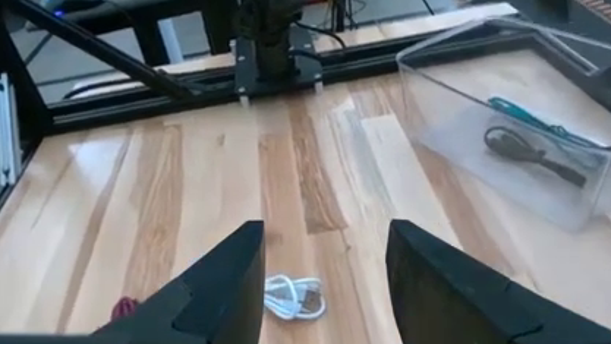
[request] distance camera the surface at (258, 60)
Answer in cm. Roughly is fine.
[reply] Roughly 66 cm.
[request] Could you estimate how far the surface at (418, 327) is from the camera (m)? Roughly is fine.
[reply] Somewhere near 0.09 m.
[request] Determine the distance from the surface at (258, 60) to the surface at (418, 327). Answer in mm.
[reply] My estimate is 611 mm.
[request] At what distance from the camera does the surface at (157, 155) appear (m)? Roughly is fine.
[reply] Approximately 0.59 m.
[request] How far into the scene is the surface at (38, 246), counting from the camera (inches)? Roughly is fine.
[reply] That's 19 in.
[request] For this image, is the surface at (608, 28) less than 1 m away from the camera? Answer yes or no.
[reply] No
